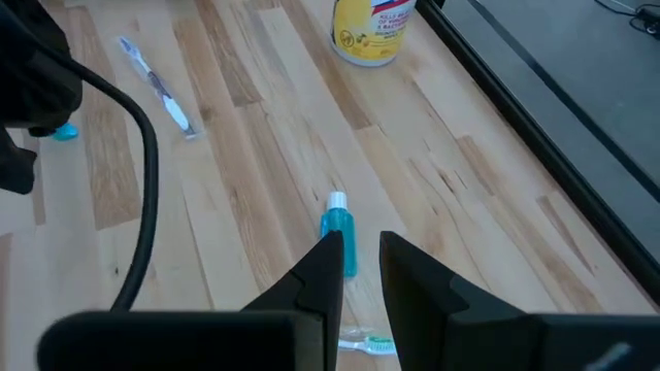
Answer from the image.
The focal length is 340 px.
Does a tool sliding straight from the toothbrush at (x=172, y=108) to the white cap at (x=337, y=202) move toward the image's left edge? no
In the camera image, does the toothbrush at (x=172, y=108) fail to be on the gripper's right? yes
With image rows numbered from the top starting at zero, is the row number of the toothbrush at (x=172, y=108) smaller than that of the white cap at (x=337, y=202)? yes
